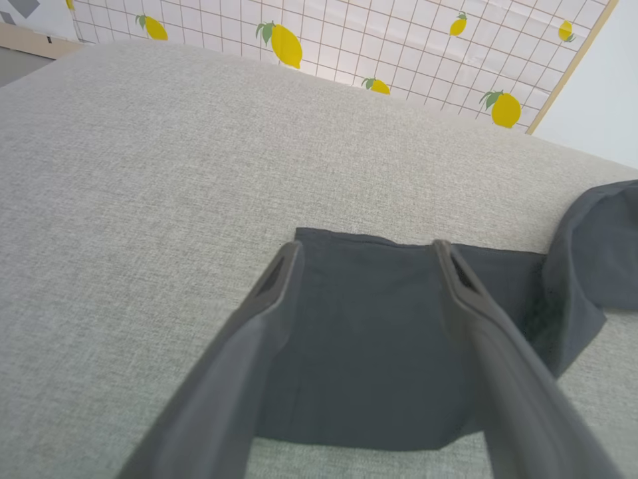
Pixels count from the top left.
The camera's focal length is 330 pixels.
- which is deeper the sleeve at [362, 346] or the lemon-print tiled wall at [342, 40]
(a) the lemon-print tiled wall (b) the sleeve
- a
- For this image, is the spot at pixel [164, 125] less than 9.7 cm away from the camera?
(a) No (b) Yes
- a
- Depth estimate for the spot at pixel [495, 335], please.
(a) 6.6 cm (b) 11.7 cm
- a
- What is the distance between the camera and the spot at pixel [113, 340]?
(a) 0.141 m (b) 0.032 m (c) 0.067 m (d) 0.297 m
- a
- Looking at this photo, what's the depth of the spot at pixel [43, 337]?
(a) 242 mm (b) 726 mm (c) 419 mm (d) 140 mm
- d
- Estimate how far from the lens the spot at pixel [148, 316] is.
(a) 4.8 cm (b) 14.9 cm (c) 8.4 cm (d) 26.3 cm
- b
